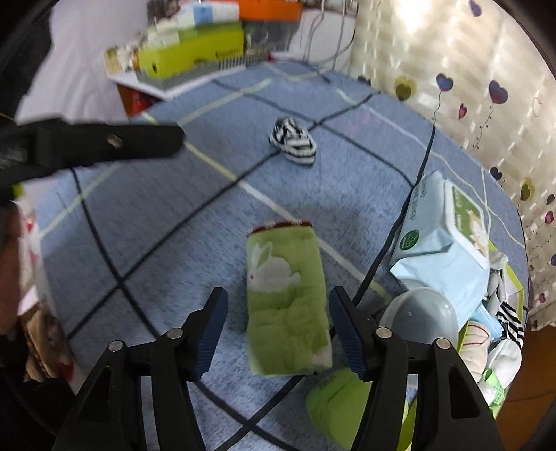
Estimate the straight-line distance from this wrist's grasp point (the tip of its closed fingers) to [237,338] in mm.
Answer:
55

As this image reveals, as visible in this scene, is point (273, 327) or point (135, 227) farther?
point (135, 227)

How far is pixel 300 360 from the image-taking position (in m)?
0.116

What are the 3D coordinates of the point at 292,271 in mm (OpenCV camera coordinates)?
(10, 24, 142)

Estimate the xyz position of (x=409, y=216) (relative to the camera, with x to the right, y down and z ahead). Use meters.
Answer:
(0.139, -0.021, 0.193)

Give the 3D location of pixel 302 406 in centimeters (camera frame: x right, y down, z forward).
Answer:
(1.9, 13.1, 12.4)

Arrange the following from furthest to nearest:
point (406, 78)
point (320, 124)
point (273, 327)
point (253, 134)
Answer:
1. point (406, 78)
2. point (320, 124)
3. point (253, 134)
4. point (273, 327)

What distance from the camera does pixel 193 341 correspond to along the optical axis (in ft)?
0.231

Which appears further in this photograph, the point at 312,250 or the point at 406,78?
the point at 406,78

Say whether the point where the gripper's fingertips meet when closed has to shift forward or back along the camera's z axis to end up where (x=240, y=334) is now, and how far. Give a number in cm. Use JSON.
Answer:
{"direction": "forward", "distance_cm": 1.9}

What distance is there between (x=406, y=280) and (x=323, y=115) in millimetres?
276

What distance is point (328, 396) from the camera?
10.0 centimetres

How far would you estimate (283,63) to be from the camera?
1.415 ft

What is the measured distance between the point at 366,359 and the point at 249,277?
0.106 metres

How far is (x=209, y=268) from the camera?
17.1cm

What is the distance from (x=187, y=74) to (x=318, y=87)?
0.966 feet

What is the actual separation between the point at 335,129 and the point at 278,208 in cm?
17.2

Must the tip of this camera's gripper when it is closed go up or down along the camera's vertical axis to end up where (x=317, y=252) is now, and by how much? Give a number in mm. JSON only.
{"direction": "up", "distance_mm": 25}

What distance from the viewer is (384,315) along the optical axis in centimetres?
11.4

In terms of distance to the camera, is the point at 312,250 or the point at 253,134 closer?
the point at 312,250

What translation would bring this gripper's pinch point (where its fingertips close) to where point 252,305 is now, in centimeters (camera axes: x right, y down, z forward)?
(-1.9, 1.3, 1.5)

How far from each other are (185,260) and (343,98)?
0.398 m

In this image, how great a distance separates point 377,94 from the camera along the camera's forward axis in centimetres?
39.1

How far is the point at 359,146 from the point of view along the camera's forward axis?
10.46 inches

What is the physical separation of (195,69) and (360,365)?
56.3 cm

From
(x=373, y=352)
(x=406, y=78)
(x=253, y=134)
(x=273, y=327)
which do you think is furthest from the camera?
(x=406, y=78)

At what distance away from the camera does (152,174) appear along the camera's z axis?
217 mm
